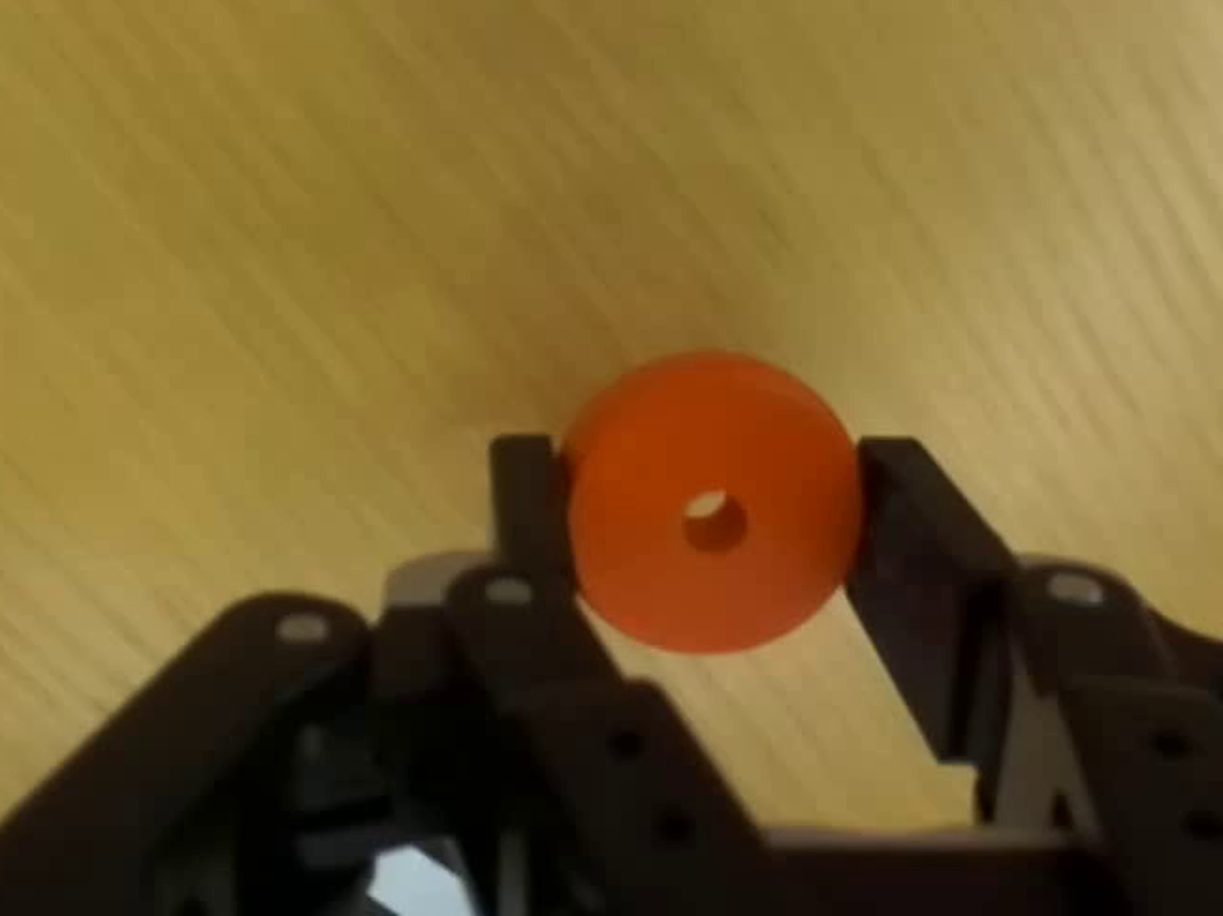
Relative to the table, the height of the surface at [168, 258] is 0 mm.
